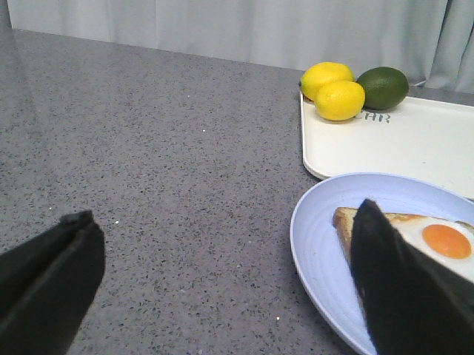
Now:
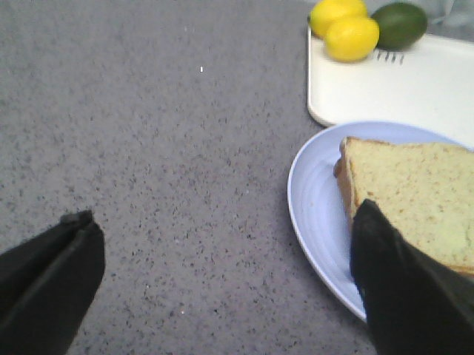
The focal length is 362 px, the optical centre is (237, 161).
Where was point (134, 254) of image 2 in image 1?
[141, 304]
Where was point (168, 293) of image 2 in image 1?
[175, 343]
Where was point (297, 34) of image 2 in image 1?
[290, 98]
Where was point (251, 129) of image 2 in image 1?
[251, 183]
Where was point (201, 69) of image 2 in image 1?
[204, 130]
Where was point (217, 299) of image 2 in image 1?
[223, 348]
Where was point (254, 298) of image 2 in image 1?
[260, 347]
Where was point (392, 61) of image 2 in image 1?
[379, 120]
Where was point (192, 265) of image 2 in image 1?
[198, 314]
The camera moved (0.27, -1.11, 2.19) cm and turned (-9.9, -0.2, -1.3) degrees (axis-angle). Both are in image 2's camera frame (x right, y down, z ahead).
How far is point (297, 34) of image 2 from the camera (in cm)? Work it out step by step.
Same point in image 1: (290, 98)
Lens distortion: small
With the camera's turn undone = (290, 98) rotated by (9.9, 0.2, 1.3) degrees = (296, 32)
Shift in y = 32 − 34 = -2 px, too small to triangulate
Depth ≈ 54.1 cm
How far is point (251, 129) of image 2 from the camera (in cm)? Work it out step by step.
Same point in image 1: (251, 183)
Lens distortion: small
With the camera's turn undone = (251, 183) rotated by (9.9, 0.2, 1.3) degrees = (253, 121)
Shift in y = 121 − 129 = -8 px, too small to triangulate
Depth ≈ 38.1 cm
